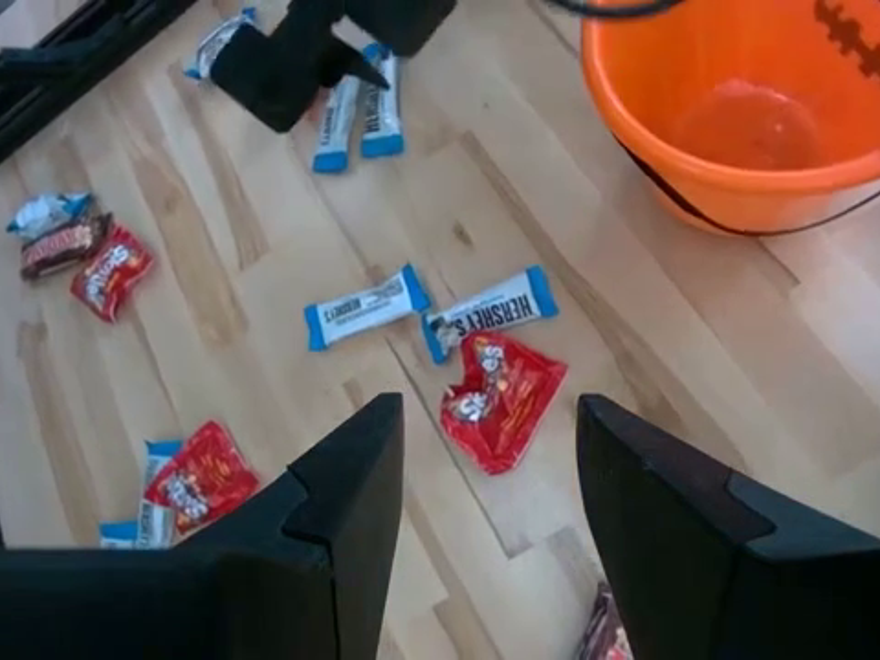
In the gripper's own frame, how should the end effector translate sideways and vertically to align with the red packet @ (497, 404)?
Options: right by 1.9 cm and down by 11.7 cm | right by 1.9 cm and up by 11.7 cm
right by 1.9 cm and down by 11.7 cm
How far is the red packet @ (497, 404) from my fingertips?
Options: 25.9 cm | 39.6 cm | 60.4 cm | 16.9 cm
25.9 cm
